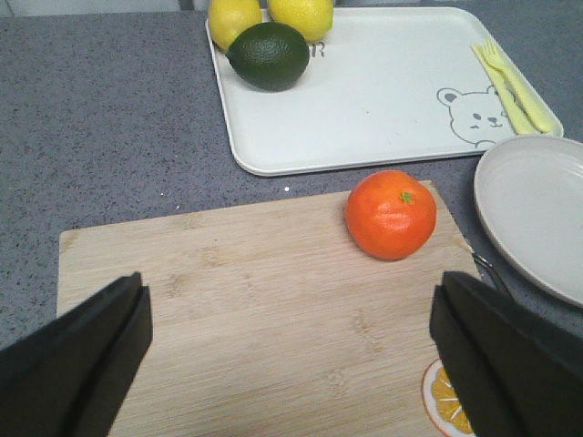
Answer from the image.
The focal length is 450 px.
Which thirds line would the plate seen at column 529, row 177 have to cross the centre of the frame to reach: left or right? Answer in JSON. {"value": "left"}
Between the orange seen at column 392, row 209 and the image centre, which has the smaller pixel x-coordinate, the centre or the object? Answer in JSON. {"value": "the centre"}
